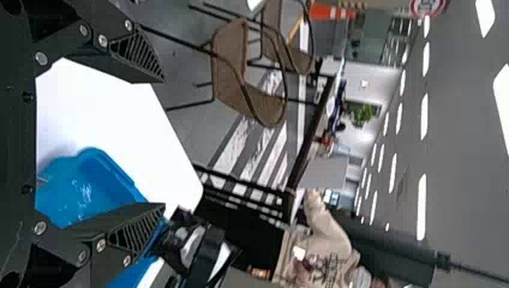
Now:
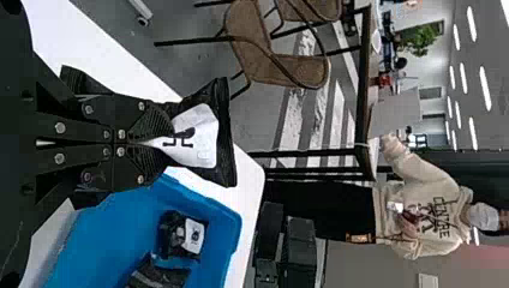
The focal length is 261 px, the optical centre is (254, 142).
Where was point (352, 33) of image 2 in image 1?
[312, 86]
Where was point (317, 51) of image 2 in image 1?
[280, 91]
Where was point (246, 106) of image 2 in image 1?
[200, 115]
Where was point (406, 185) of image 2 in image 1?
[312, 235]
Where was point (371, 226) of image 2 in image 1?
[273, 263]
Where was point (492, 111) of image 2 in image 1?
[392, 193]
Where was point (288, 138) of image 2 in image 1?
[226, 159]
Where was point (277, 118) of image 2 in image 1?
[223, 137]
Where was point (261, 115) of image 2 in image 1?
[209, 129]
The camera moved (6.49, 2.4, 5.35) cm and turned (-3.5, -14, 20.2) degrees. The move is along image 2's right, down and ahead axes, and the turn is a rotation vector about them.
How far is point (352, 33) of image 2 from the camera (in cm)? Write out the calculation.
Same point in image 1: (312, 86)
Lens distortion: small
Without the rotation = (312, 86) rotated by (3.5, 14, -20.2) degrees = (355, 34)
Shift in x = 355 − 352 = 3 px, too small to triangulate
Depth by eye ≈ 547.9 cm
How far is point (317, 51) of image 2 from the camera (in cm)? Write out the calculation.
Same point in image 1: (280, 91)
Lens distortion: small
Without the rotation = (280, 91) rotated by (3.5, 14, -20.2) degrees = (323, 54)
Shift in x = 323 − 317 = 6 px, too small to triangulate
Depth by eye ≈ 378.5 cm
